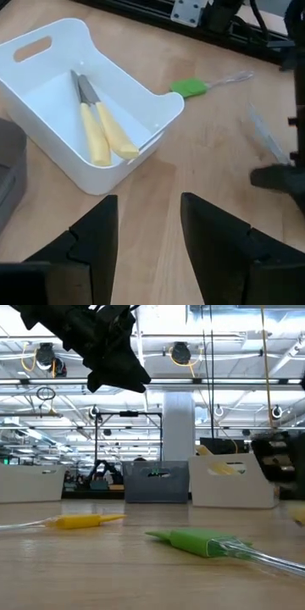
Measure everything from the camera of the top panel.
Work out how far the white tub at [64, 102] is from the camera's viewpoint. [mm]
370 millimeters
how far left or right do the fingers have to go to be in line with the white tub at [64, 102]
[mm]
left: 88 millimeters
